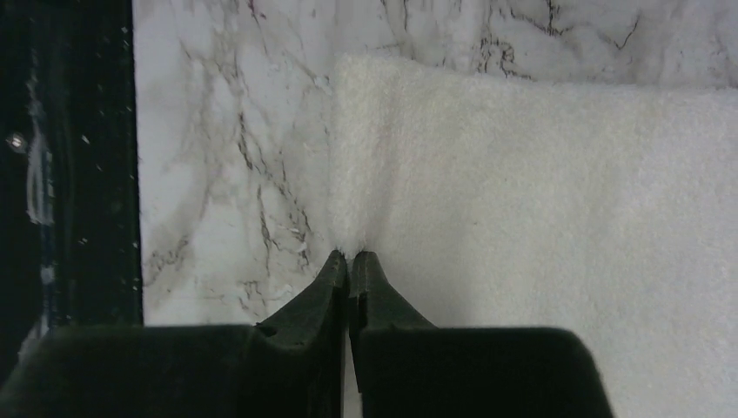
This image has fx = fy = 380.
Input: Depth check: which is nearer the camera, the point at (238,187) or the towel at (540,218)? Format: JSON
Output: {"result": "towel at (540,218)"}
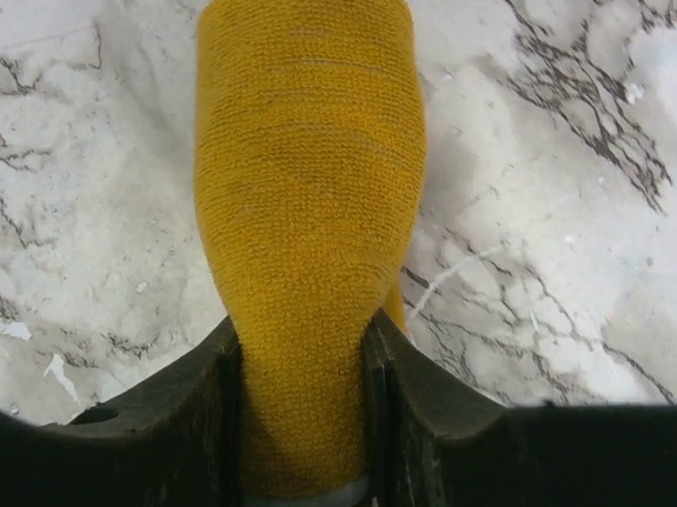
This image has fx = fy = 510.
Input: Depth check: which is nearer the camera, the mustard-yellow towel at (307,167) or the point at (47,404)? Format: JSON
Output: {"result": "mustard-yellow towel at (307,167)"}
